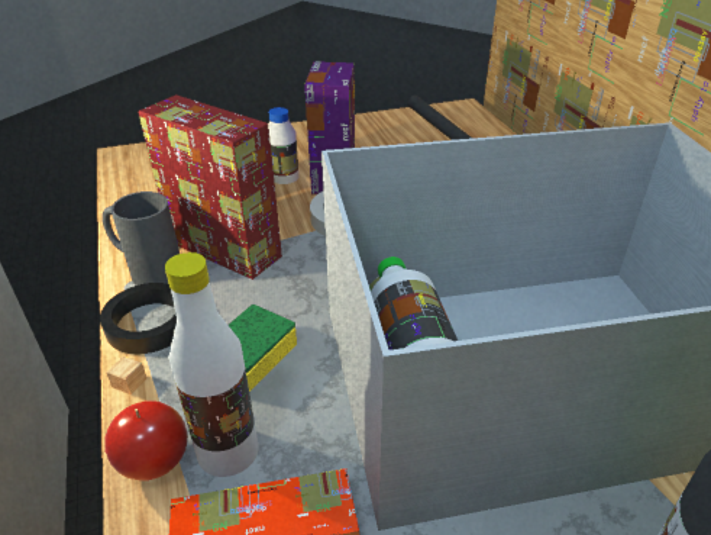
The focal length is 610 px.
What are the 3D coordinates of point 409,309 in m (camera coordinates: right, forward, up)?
(0.049, 0.556, -0.038)

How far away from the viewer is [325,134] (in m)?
0.935

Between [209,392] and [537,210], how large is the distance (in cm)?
43.9

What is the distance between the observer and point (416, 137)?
3.839 ft

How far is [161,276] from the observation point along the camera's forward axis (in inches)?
31.54

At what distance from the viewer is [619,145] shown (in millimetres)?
694

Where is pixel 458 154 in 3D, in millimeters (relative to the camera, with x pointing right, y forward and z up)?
(112, 664, 122)

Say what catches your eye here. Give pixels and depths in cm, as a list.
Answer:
- bottle [209,373]: 50.0 cm
- mug [142,234]: 75.8 cm

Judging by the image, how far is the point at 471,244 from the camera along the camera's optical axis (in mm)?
742

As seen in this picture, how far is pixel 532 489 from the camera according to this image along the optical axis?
544 mm

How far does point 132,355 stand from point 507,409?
452 mm

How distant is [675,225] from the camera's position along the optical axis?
2.276 ft

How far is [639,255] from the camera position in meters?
0.769

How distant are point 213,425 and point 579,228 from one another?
49.7cm
